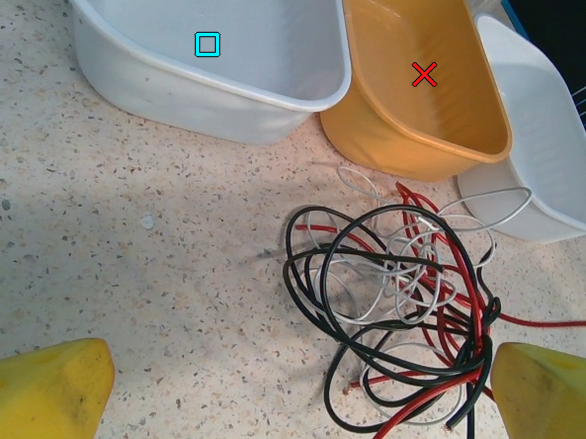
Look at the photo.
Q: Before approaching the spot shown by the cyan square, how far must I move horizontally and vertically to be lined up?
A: 0.070 m to the left, 0.061 m up.
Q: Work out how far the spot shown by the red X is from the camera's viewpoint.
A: 0.400 m.
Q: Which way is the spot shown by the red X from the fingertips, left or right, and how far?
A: 0.127 m to the right.
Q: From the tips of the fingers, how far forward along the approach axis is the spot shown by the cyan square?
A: 0.237 m.
